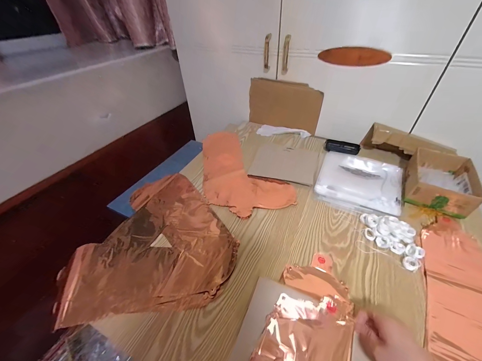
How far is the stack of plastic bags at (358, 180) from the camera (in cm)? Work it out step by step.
Edges: (318, 173), (401, 192)
Physical size ≈ 24.4 cm
Size in pixels = sqrt((401 - 318)^2 + (192 - 173)^2) = 85 px
Focal length ≈ 210 px
Depth = focal length * physical size / size in pixels = 210 * 24.4 / 85 = 60.3 cm
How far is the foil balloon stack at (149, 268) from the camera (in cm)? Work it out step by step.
Edges: (54, 329), (197, 190)
Physical size ≈ 45.4 cm
Size in pixels = sqrt((197 - 54)^2 + (329 - 190)^2) = 199 px
Depth = focal length * physical size / size in pixels = 210 * 45.4 / 199 = 47.9 cm
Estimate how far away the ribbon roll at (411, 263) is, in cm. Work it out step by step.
Edges: (402, 263), (421, 263)
Physical size ≈ 3.8 cm
Size in pixels = 421 - 402 = 19 px
Depth = focal length * physical size / size in pixels = 210 * 3.8 / 19 = 42.0 cm
